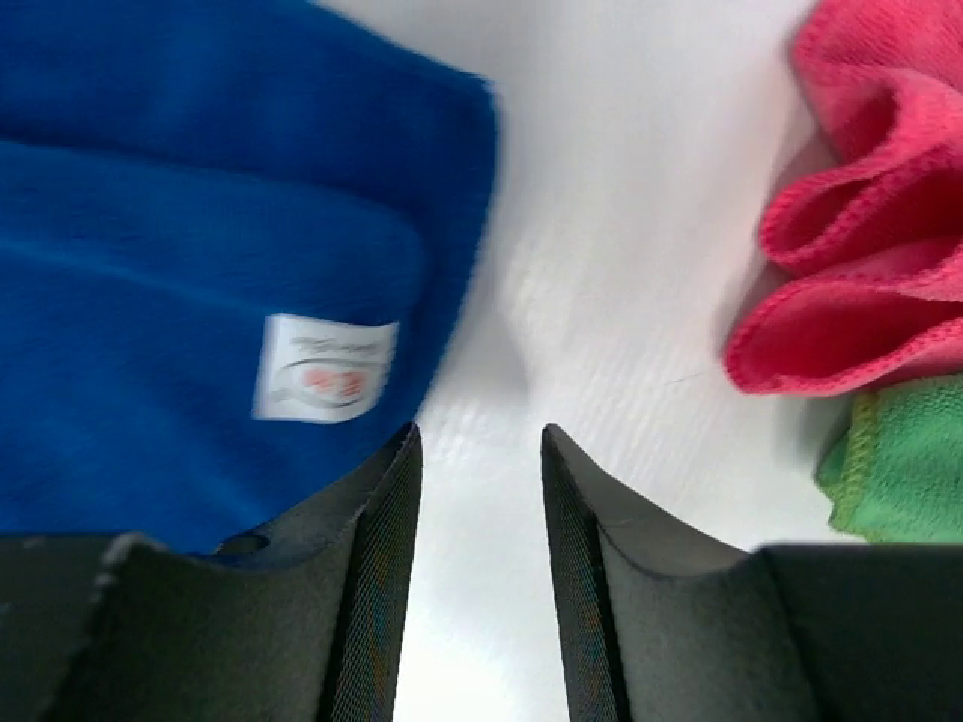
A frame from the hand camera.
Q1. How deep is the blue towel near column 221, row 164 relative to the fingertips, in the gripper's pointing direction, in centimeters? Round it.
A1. 4

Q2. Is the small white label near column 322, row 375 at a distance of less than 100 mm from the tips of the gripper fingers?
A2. yes

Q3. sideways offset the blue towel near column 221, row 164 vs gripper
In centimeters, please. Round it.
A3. 6 to the left

